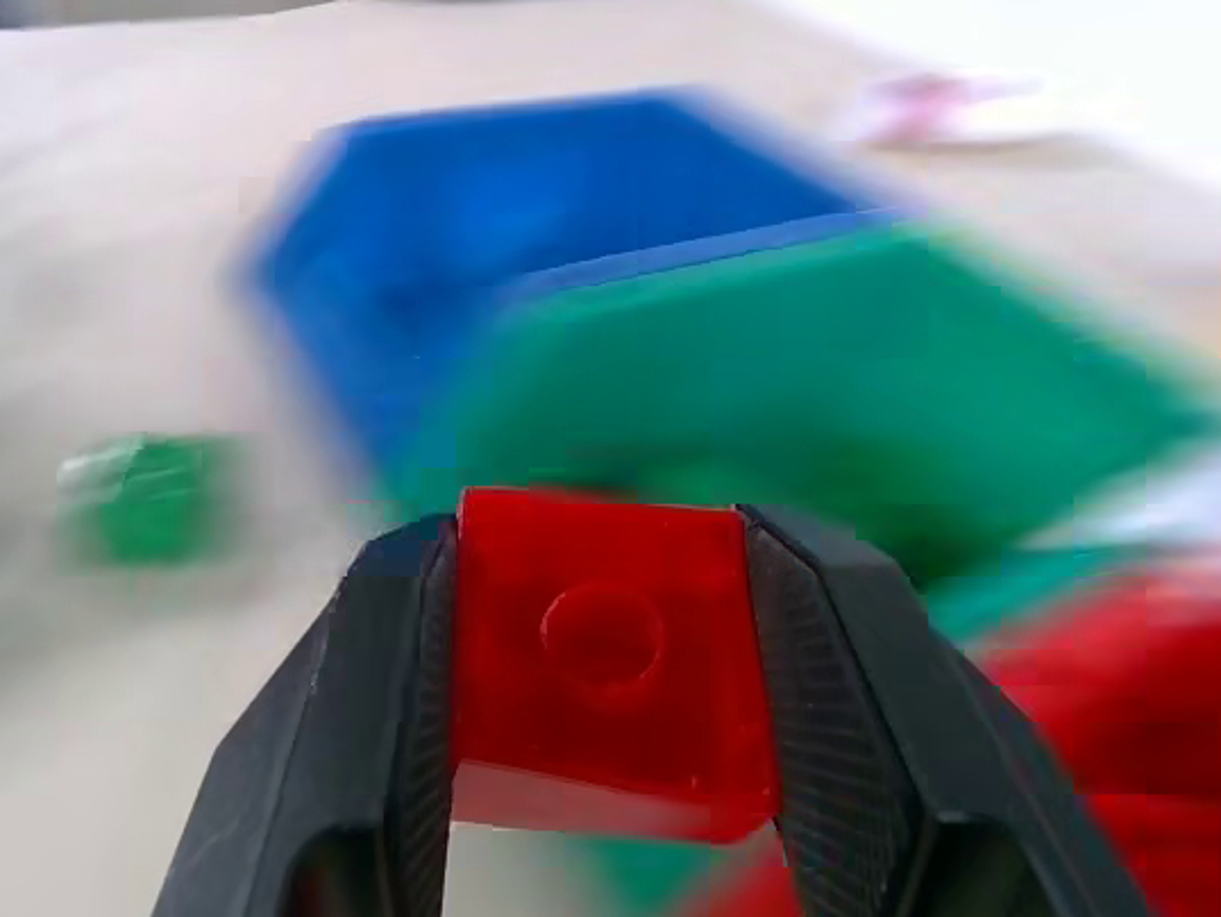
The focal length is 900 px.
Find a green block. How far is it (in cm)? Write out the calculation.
Location: (148, 500)
Edge pixels: (148, 436), (148, 564)
Size in the image = 564 - 436 = 128 px
Physical size: about 3.6 cm
Distance = focal length * physical size / size in the image = 900 * 3.6 / 128 = 25.3 cm
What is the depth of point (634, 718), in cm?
8.6
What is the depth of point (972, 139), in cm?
58.8
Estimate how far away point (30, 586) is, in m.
0.236
